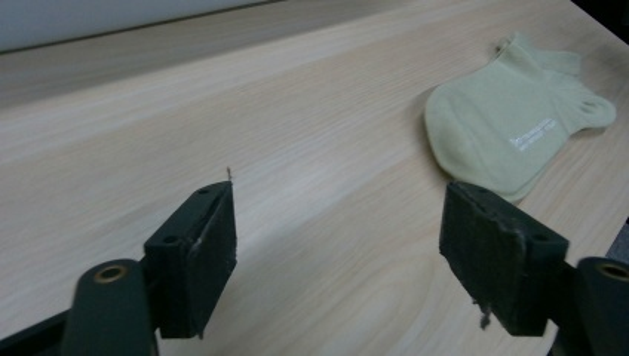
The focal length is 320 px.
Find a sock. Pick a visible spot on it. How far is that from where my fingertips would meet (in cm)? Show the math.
Where the fingertips would meet: at (342, 199), depth ≈ 11.4 cm
Sock: at (512, 126), depth ≈ 21.7 cm
Forward = object depth - fingertip depth = 21.7 - 11.4 = 10.3 cm
Right of the fingertips ≈ 12.5 cm
Down from the fingertips ≈ -4.2 cm
Total distance = √(forward² + right² + down²) = √(10.3² + 12.5² + (-4.2)²) = 16.7 cm
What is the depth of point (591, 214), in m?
0.196
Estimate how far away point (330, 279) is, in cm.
13.5
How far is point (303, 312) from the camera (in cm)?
12.6
